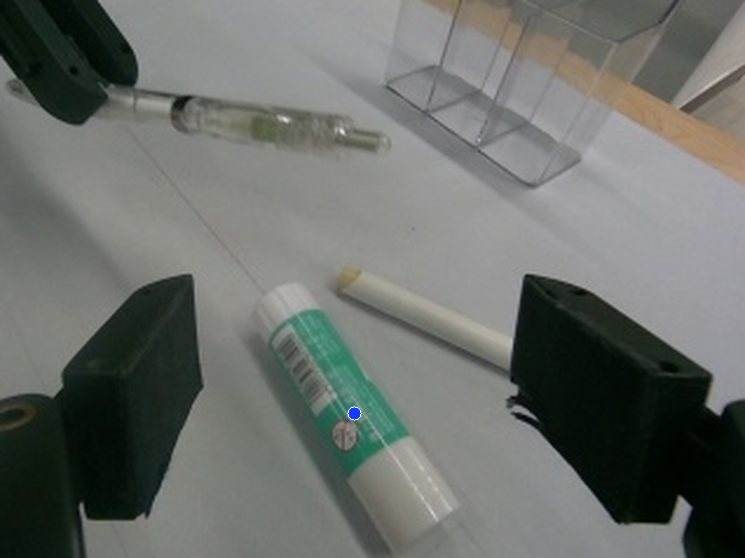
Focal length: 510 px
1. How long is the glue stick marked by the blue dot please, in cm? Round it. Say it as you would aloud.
nine centimetres
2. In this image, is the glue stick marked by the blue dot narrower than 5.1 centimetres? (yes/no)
yes
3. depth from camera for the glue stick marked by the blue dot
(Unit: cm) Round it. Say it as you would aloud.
sixteen centimetres
